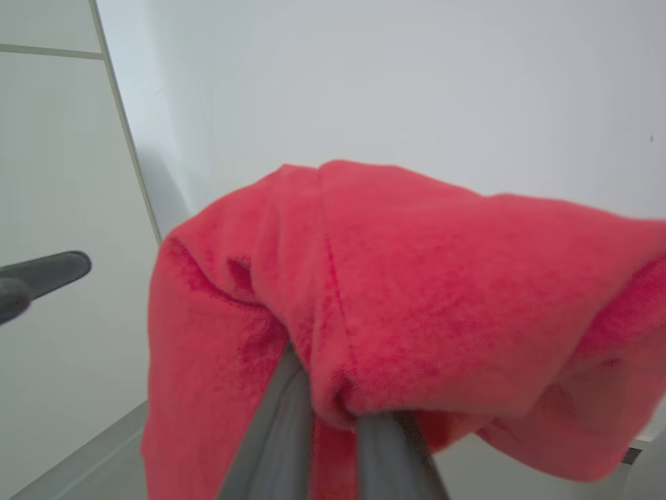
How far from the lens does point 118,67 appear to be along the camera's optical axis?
2.298 feet

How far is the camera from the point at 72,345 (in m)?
0.675

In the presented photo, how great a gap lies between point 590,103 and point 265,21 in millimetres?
527

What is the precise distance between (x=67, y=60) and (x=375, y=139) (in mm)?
568

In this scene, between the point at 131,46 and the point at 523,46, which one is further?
the point at 131,46

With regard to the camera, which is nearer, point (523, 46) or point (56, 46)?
point (523, 46)

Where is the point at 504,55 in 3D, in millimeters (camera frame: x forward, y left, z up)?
(457, -225, 257)

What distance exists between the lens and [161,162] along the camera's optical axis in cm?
82.1

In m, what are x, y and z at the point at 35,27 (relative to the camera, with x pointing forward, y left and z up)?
(0.560, 0.482, 0.361)

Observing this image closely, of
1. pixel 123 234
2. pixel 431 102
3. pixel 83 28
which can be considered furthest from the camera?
pixel 123 234

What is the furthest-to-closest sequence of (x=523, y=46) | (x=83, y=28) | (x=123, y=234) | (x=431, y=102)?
(x=123, y=234) → (x=83, y=28) → (x=431, y=102) → (x=523, y=46)

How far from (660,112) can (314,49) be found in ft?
1.638

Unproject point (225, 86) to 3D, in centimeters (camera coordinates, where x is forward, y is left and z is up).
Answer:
(69.9, 21.3, 32.2)

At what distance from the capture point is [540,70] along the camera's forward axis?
0.442 metres

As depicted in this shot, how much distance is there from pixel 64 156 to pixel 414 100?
62.4 cm

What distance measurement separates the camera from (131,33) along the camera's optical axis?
0.721 m

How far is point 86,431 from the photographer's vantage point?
2.305 feet

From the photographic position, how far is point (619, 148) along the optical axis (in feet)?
1.390

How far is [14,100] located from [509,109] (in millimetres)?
734

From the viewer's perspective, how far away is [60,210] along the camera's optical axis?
64.0 centimetres

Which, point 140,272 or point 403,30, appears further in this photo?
point 140,272

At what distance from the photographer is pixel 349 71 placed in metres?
0.577

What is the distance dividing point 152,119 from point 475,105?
2.218ft
